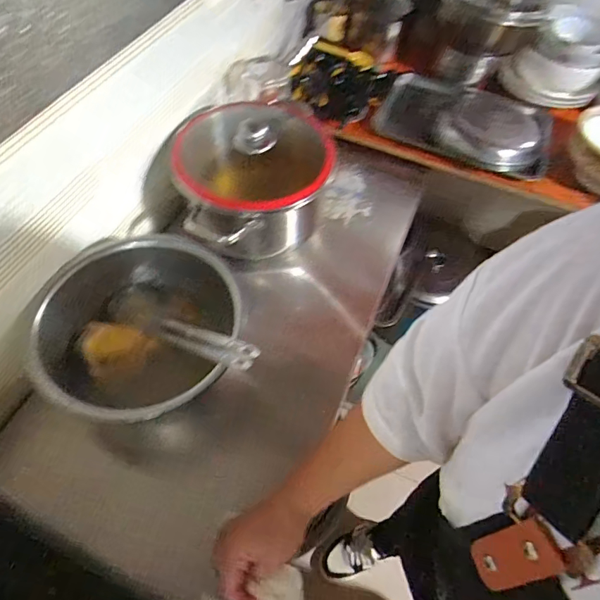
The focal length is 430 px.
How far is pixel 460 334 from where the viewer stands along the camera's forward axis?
11.54 inches

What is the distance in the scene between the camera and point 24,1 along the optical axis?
0.401m

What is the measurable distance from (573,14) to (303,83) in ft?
1.832

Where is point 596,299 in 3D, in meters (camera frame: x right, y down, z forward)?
(0.139, 0.000, 0.203)

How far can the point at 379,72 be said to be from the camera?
96.4cm

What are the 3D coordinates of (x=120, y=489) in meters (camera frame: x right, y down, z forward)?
(-0.248, 0.261, 0.598)

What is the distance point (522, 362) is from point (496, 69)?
35.12 inches

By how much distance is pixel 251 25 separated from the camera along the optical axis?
94.0 centimetres

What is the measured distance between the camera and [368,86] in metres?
0.940

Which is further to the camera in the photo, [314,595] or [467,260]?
[467,260]

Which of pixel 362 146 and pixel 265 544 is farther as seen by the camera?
pixel 362 146

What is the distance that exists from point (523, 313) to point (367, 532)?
3.488 ft

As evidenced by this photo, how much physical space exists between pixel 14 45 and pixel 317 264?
0.528 meters

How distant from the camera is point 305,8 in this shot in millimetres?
928

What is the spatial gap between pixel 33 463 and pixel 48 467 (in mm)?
19

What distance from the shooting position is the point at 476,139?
81.6 centimetres

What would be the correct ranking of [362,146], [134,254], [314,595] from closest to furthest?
[134,254] → [362,146] → [314,595]

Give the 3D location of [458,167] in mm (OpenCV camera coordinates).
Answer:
(299, -251, 820)

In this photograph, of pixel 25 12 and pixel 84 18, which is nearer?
pixel 25 12

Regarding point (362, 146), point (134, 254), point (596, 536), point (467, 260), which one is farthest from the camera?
point (467, 260)

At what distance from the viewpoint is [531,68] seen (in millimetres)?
892

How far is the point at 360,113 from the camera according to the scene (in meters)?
0.888

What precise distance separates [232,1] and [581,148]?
0.666 metres
